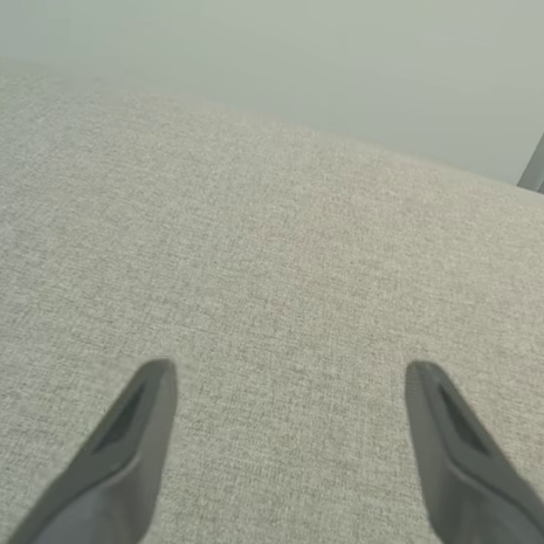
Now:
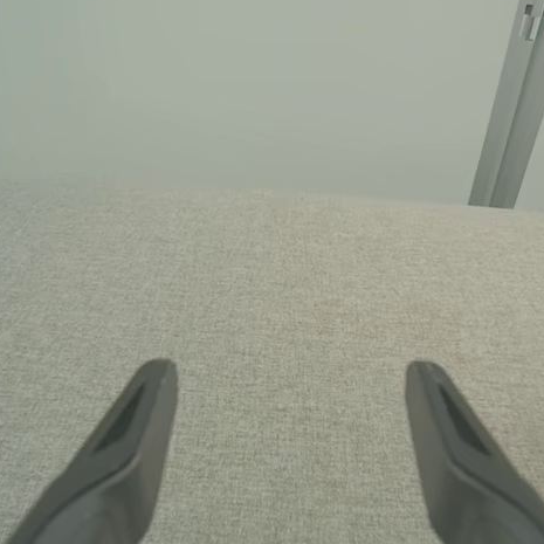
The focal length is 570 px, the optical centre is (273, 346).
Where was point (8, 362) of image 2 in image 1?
[5, 259]
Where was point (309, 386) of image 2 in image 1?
[333, 351]
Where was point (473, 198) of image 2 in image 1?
[525, 177]
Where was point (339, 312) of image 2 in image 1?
[378, 276]
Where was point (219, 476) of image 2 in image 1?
[219, 433]
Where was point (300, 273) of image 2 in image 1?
[340, 224]
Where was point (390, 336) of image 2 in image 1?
[428, 312]
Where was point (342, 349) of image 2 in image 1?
[375, 316]
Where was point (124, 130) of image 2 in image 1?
[172, 38]
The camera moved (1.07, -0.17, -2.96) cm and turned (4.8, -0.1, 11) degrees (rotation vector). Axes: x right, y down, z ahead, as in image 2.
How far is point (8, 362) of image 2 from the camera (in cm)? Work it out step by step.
Same point in image 1: (5, 259)
Lens distortion: small
Corrected for the turn = (5, 259) rotated by (-4.8, 0.1, -11) degrees = (1, 359)
Disparity in x = 1 - 8 = -7 px, too small to triangulate
Depth by eye ~ 27.4 cm
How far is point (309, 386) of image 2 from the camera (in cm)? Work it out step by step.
Same point in image 1: (333, 351)
Lens distortion: small
Corrected for the turn = (333, 351) rotated by (-4.8, 0.1, -11) degrees = (339, 387)
Disparity in x = 339 - 309 = 30 px
Pixels from centre = 339 - 273 = 66 px
Depth = (focal length * move right - pixels from centre * move ahead) / disparity = (570 * 1.07 - 66 * (-2.96)) / 30 = (609.9 - (-195.36)) / 30 = 805.26 / 30 = 26.8 cm
